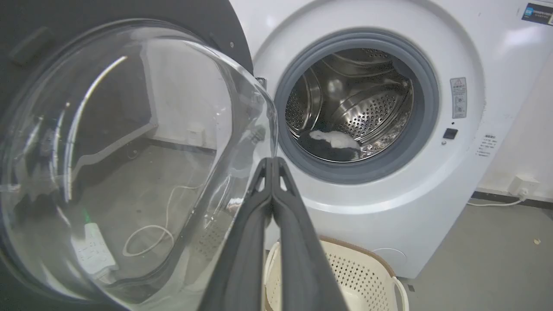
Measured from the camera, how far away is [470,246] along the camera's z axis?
30.47 inches

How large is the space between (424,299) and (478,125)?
52.8 centimetres

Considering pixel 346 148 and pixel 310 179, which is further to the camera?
pixel 346 148

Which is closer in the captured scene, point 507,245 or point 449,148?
point 449,148

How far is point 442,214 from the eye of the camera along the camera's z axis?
1.636 ft

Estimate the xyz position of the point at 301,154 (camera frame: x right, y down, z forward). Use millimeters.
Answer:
(67, 12, 539)

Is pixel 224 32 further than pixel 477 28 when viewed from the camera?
No

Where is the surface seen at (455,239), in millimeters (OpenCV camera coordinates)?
(708, 351, 801)

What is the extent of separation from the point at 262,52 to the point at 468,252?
99.1 cm

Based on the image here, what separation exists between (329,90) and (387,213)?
48.4cm

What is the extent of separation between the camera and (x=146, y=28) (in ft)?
0.640

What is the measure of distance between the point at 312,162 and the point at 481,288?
69.6 cm

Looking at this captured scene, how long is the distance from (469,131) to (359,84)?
417 mm

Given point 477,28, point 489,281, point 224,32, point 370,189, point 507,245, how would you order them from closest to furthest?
point 224,32 → point 477,28 → point 370,189 → point 489,281 → point 507,245

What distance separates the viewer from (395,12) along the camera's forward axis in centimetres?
36.3

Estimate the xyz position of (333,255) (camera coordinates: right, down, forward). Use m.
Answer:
(0.166, 0.297, 0.592)

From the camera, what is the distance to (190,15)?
237 mm

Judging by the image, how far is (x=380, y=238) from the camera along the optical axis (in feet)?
1.858

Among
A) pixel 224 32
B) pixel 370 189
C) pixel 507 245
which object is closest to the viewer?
pixel 224 32

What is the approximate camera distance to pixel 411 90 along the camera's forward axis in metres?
0.426

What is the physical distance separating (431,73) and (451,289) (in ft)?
2.215

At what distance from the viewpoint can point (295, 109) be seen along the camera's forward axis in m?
0.844

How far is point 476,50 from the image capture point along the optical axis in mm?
348
